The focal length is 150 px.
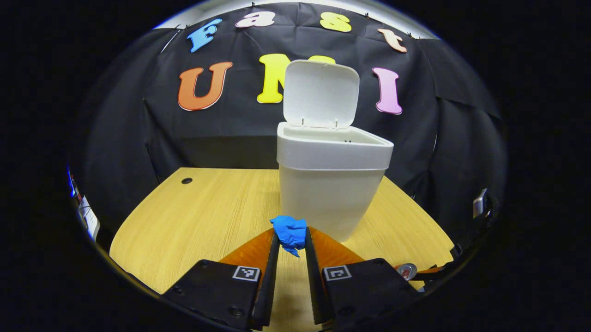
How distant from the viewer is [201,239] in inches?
10.57

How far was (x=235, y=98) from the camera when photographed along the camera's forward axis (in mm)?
358

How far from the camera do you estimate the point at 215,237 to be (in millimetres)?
284

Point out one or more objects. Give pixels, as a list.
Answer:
- blue crumpled paper [288,228]
- white desktop bin [330,193]

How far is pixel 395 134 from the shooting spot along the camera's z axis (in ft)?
1.467

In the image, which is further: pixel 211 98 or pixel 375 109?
pixel 375 109

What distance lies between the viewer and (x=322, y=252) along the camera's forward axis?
0.295 feet

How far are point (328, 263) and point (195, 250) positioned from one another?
1.084ft

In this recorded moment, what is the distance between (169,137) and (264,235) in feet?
1.710

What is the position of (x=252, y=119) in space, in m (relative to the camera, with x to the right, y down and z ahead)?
(-0.120, -0.165, 0.394)

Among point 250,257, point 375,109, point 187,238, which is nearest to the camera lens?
point 250,257

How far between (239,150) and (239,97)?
18.5cm

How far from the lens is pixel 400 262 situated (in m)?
0.216

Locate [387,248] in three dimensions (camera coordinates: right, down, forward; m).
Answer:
(0.233, 0.226, 0.263)

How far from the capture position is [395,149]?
0.467 metres

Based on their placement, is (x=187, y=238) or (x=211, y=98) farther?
(x=211, y=98)

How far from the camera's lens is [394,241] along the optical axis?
28.1 cm

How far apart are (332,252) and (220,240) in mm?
302
